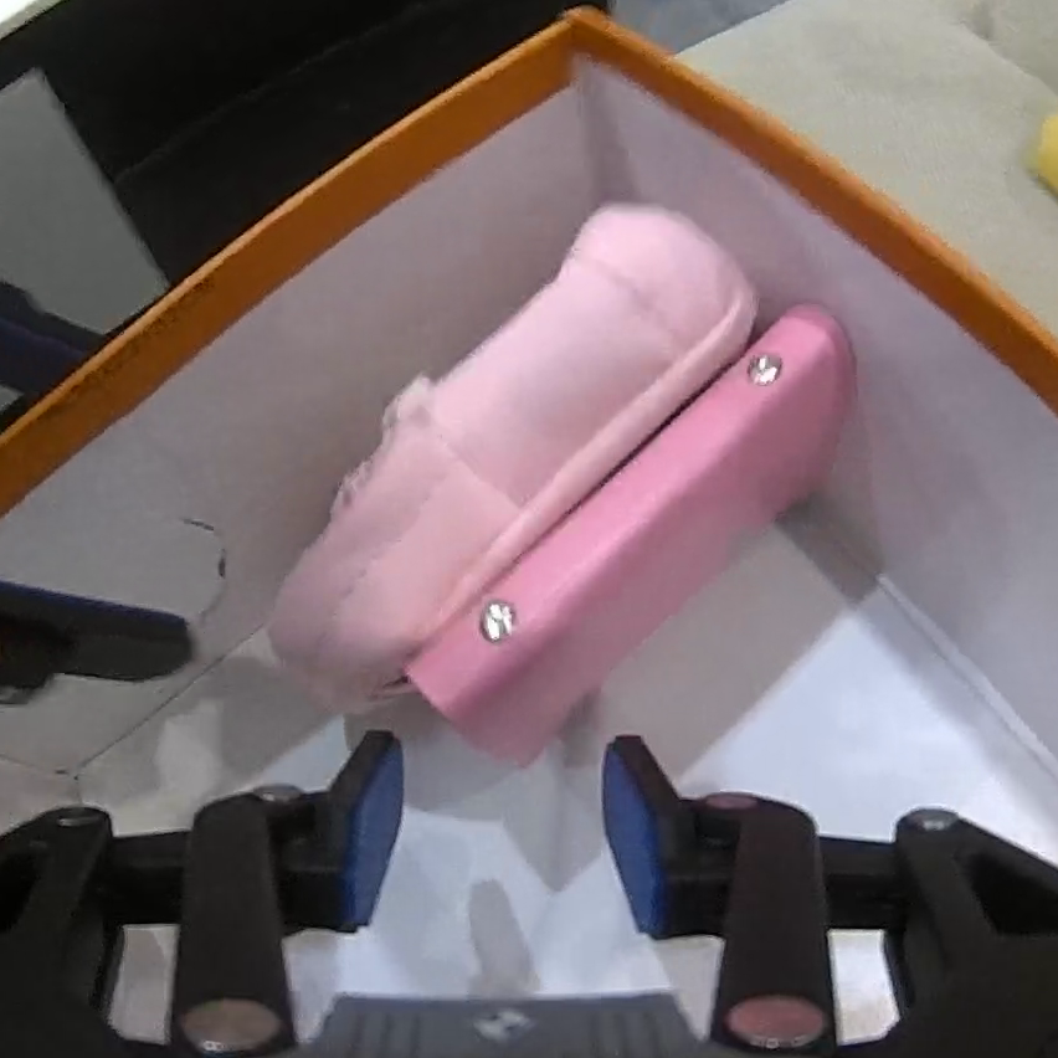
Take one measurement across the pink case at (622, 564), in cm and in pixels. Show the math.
Real size ≈ 9.6 cm
Edges: (455, 726), (848, 348)
Size in the image = √((848 - 455)² + (726 - 348)²) = 545 px
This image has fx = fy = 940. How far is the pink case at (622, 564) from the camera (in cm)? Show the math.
Depth = focal length · real size / size in the image = 940 · 9.6 / 545 = 16.6 cm
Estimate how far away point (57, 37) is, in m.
0.469
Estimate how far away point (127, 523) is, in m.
0.169
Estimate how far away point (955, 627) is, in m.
0.196
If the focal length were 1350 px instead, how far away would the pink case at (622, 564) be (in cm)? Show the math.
Depth = focal length · real size / size in the image = 1350 · 9.6 / 545 = 23.8 cm
